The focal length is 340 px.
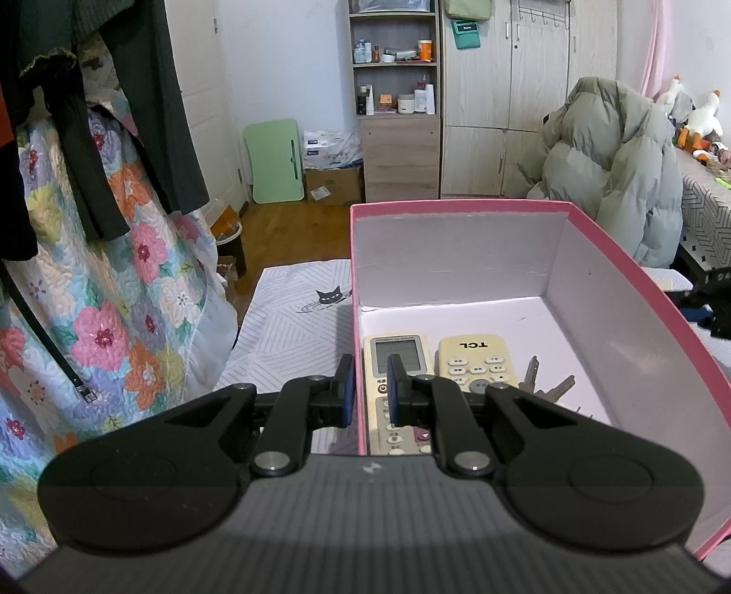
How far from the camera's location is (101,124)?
60.7 centimetres

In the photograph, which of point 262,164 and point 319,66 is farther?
point 262,164

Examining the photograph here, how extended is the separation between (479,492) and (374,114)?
1.99 metres

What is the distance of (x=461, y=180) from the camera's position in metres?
1.95

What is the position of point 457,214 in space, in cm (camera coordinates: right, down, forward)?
(7.3, -5.7, 27.2)

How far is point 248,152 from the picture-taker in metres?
2.19

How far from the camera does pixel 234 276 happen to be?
4.949ft

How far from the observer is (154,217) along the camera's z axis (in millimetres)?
827

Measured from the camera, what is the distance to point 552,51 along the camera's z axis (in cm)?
138.8

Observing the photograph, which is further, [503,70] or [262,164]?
[262,164]

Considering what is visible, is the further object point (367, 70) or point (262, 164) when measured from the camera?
point (262, 164)

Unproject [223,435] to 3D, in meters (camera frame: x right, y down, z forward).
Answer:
(-0.032, 0.034, 0.065)

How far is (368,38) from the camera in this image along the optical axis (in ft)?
5.40

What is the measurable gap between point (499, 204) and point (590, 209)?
2.545 ft

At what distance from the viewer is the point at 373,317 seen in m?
0.32

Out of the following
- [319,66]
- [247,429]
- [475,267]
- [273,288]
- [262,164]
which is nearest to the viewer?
[247,429]

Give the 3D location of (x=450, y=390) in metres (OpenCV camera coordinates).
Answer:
(0.022, 0.029, 0.088)

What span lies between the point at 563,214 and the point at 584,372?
0.469 feet

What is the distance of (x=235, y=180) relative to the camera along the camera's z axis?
2156 millimetres

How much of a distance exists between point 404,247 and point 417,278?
3.7 cm

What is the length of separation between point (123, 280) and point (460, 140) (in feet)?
5.85

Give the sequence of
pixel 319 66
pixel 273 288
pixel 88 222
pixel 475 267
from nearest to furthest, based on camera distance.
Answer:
1. pixel 475 267
2. pixel 273 288
3. pixel 88 222
4. pixel 319 66

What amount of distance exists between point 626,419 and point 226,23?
2570mm
